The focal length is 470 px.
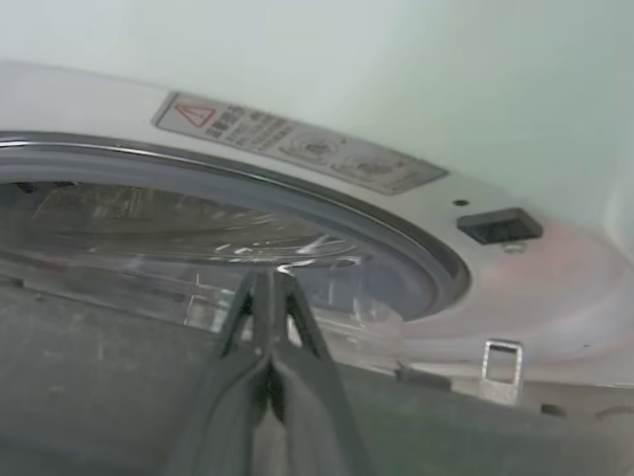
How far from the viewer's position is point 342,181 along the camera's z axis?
0.162 meters

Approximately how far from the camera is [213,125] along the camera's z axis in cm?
13.4

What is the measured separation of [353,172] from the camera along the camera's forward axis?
15.5 cm

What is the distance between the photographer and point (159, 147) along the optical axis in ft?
0.497

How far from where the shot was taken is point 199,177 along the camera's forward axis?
0.164 metres
